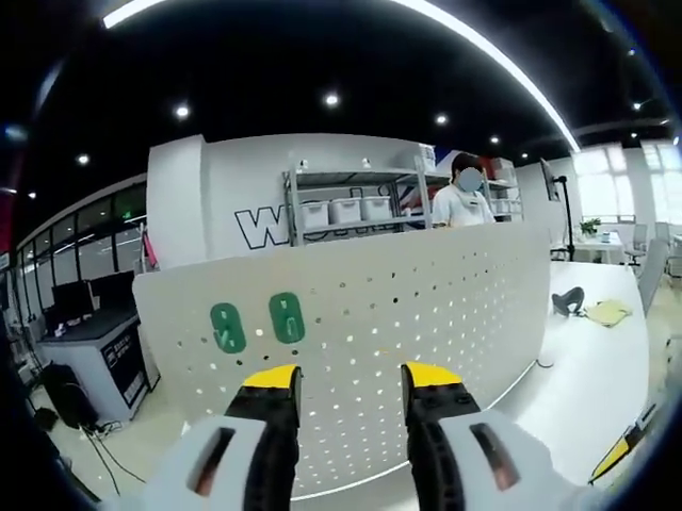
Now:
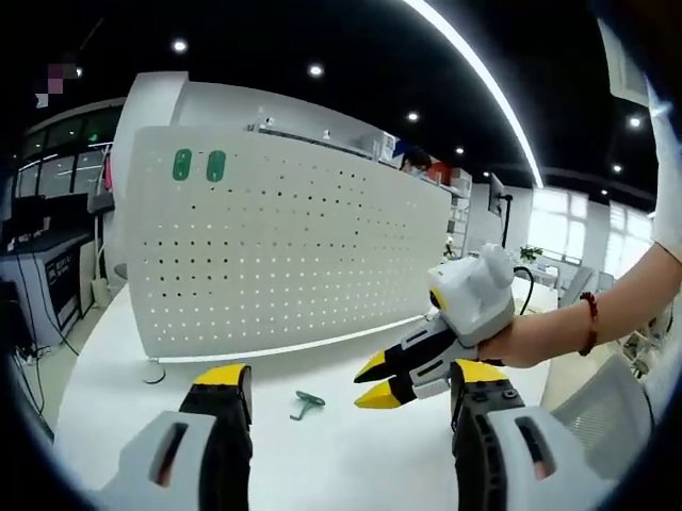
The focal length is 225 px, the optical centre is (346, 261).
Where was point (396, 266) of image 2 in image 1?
[517, 333]
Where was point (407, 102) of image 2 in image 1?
[433, 107]
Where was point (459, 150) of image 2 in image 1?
[494, 140]
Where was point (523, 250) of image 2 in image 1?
[583, 225]
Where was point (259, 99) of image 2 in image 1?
[287, 143]
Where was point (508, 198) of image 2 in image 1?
[562, 180]
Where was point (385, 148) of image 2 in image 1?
[426, 160]
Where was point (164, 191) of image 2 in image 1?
[218, 370]
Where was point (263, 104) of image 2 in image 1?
[292, 148]
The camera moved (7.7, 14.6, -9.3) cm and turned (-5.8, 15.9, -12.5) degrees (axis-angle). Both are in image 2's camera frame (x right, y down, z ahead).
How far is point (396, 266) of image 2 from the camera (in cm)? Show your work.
In image 1: (517, 333)
Lens distortion: too large to triangulate
Depth ≈ 50.5 cm
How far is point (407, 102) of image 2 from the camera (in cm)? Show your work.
In image 1: (433, 107)
Lens distortion: too large to triangulate
Depth ≈ 265.4 cm
